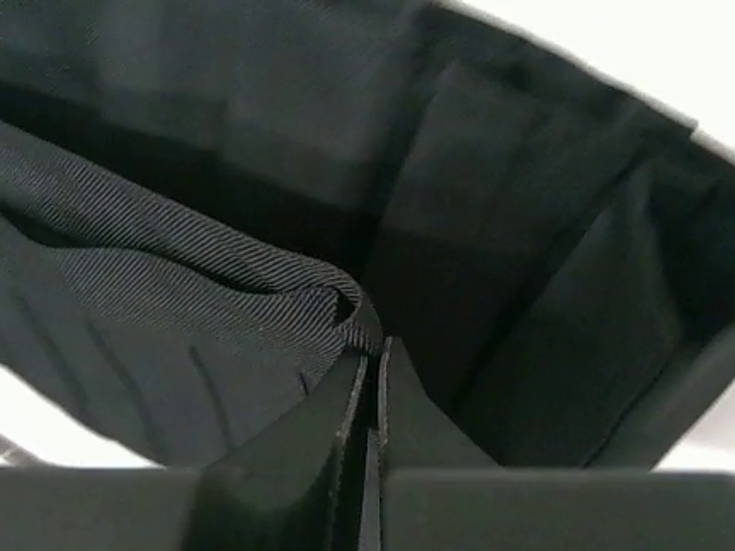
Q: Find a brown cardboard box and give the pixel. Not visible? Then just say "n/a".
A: n/a
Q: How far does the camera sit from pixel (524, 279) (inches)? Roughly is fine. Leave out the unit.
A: 7
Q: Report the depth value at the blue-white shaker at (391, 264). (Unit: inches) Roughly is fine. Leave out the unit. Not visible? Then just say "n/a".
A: n/a
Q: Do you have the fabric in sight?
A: Yes
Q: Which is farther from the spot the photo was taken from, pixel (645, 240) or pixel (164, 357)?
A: pixel (164, 357)
